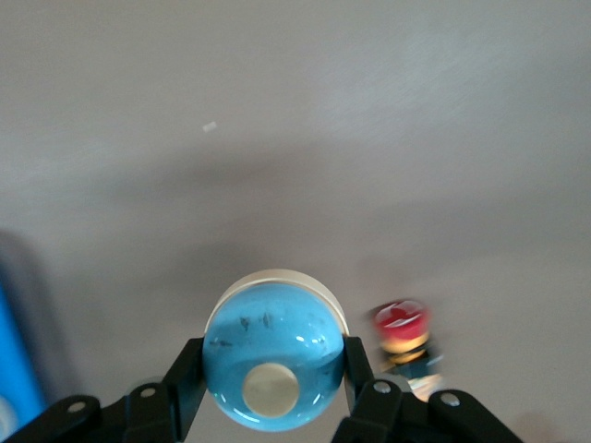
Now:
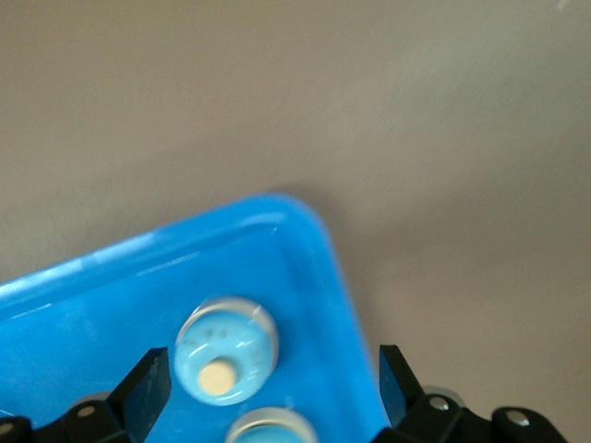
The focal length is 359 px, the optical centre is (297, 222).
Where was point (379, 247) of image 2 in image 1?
[45, 290]
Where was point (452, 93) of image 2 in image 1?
[105, 188]
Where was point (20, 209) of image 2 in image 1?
out of view
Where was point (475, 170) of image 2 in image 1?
[121, 249]
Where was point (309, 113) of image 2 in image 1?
out of view
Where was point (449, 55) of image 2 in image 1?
[102, 158]
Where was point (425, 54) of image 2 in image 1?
[83, 153]
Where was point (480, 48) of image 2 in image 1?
[128, 157]
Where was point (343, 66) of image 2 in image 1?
[17, 149]
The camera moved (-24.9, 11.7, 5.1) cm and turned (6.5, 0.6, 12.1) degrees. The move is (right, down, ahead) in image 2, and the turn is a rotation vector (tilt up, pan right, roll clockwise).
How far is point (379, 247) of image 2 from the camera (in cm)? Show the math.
In image 1: (45, 290)
Lens distortion: small
With the camera's turn undone = (45, 290) rotated by (-6.5, -0.6, -12.1) degrees = (55, 389)
Parallax in x = 55 - 379 = -324 px
Pixels from centre = 55 - 297 = -242 px
Depth = (focal length × move right - pixels from centre × move ahead) / parallax = (359 × (-24.9) - (-242) × 5.1) / (-324) = (-8939.1 - (-1234.2)) / (-324) = -7704.9 / (-324) = 23.8 cm
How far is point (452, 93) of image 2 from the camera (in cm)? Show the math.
In image 1: (105, 188)
Lens distortion: small
With the camera's turn undone = (105, 188) rotated by (-6.5, -0.6, -12.1) degrees = (101, 270)
Parallax in x = 101 - 452 = -351 px
Pixels from centre = 101 - 297 = -196 px
Depth = (focal length × move right - pixels from centre × move ahead) / parallax = (359 × (-24.9) - (-196) × 5.1) / (-351) = (-8939.1 - (-999.6)) / (-351) = -7939.5 / (-351) = 22.6 cm
